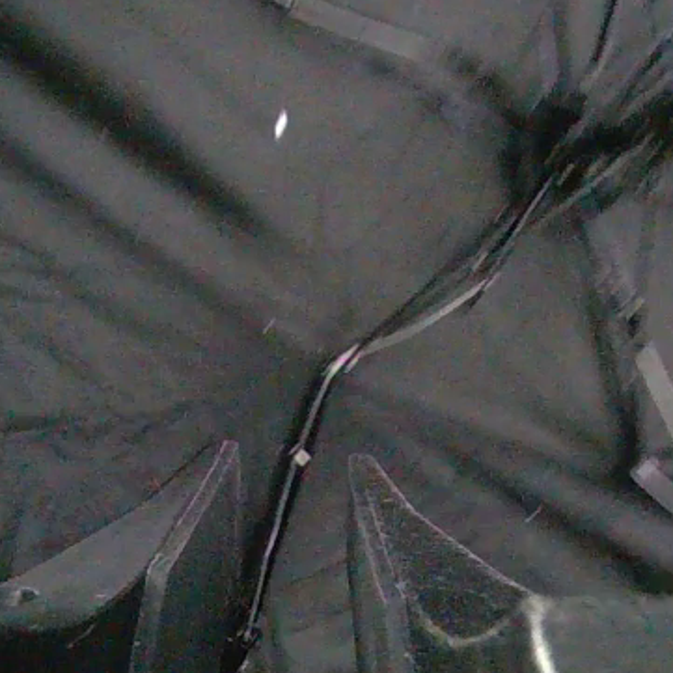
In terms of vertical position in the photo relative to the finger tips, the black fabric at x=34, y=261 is further up.
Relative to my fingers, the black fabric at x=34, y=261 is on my left.
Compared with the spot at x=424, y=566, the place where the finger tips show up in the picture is higher.
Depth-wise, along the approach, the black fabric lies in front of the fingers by 12.0 cm.
